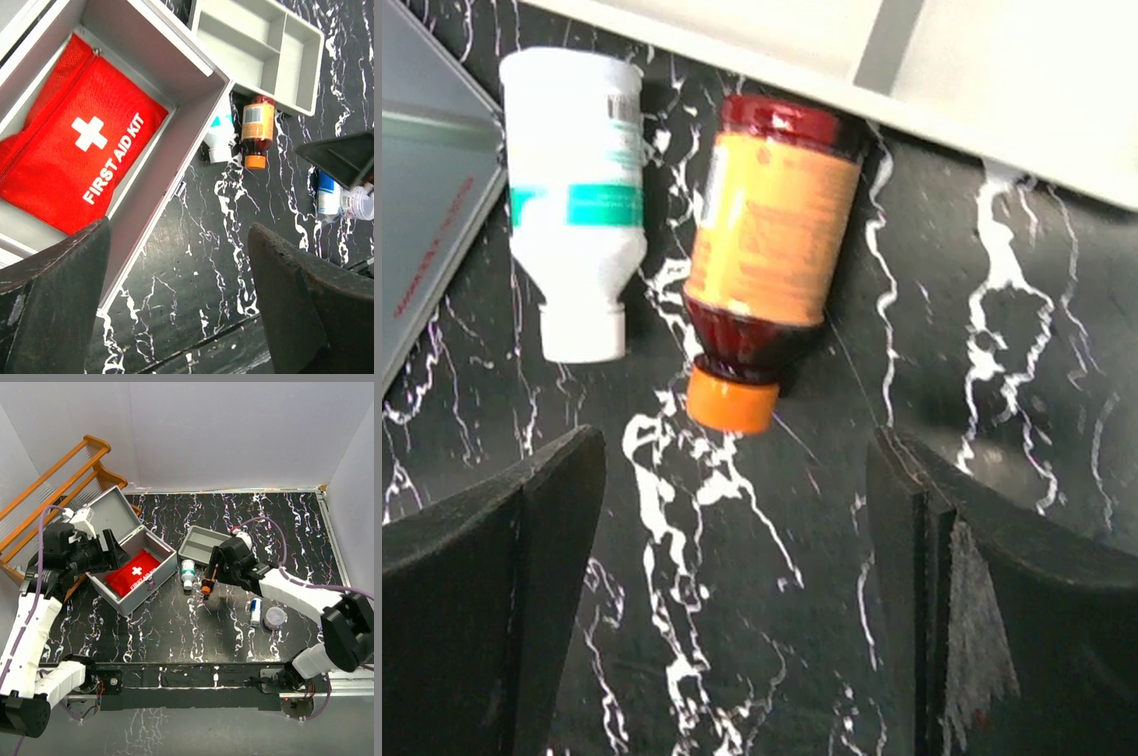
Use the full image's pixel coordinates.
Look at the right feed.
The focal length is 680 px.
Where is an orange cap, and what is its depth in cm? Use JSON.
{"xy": [732, 404], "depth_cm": 21.1}
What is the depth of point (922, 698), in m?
0.103
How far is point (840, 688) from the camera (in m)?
0.251
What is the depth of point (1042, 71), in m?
0.190
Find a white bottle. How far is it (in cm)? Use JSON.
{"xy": [575, 176], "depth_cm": 21.4}
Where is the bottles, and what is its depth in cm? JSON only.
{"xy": [774, 228], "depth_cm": 18.8}
